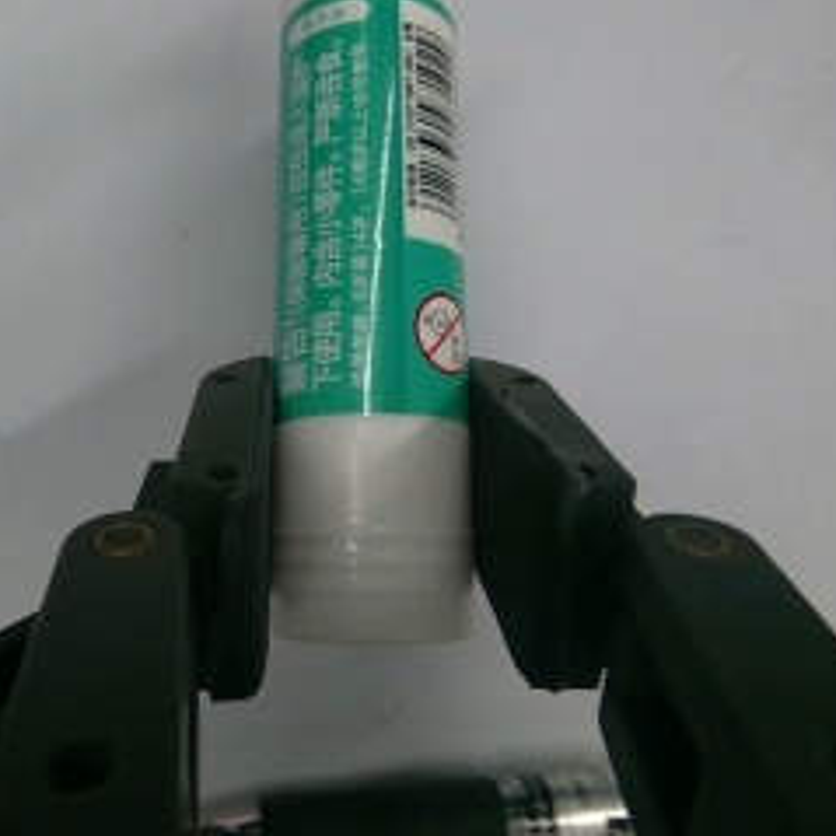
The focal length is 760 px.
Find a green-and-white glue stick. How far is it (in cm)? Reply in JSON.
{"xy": [372, 330], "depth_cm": 9.2}
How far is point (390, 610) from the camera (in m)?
0.09
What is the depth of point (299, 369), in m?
0.10
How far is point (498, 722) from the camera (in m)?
0.13
